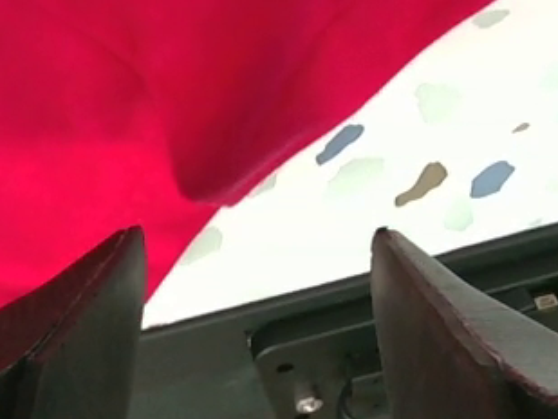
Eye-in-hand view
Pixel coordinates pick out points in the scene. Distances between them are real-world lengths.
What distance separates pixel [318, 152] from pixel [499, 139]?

approx 2.1 in

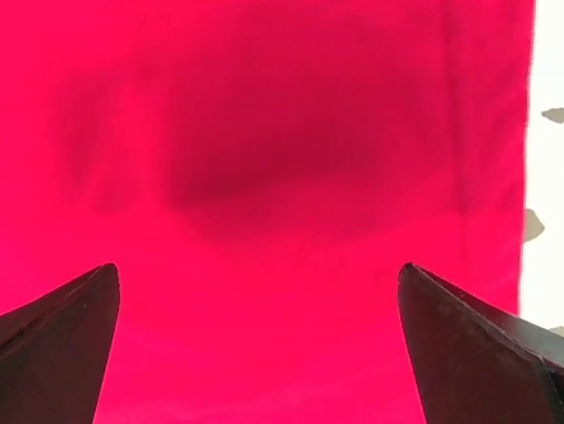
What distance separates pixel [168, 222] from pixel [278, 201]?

approx 1.5 in

